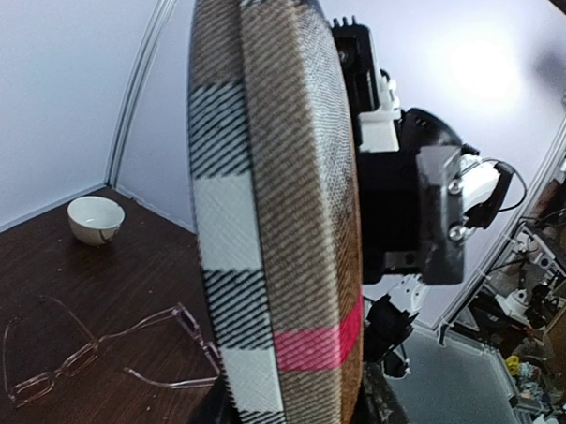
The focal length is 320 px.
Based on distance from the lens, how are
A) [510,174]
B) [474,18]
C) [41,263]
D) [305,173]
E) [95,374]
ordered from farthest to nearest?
[474,18], [41,263], [510,174], [95,374], [305,173]

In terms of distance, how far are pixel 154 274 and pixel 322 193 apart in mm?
588

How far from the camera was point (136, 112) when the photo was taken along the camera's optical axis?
759mm

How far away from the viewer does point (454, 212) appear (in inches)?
5.30

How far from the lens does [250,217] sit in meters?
0.049

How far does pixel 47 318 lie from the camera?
1.189 feet

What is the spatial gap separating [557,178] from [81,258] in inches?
42.17

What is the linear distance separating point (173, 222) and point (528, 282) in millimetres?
1414

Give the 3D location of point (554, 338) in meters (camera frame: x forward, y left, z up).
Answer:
(1.978, -2.478, -1.159)

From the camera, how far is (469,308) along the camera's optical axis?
1.050 metres

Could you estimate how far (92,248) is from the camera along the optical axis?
21.24 inches

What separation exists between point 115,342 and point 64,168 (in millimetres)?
447

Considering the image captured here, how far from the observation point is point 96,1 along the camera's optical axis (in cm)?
45.9

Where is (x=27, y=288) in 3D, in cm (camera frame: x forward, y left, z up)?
(38.3, 41.2, -12.0)

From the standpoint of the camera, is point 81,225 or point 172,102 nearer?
point 81,225

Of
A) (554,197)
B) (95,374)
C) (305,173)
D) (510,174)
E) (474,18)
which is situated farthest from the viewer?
(554,197)

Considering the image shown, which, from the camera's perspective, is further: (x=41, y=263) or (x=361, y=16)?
(x=361, y=16)

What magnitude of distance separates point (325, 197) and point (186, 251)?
672 millimetres

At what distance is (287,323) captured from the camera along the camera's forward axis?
2.00 inches

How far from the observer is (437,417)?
0.473m

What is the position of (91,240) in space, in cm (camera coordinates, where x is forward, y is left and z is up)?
(52.0, 36.2, -5.1)

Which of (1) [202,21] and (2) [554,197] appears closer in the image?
(1) [202,21]

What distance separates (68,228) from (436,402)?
83.9 cm
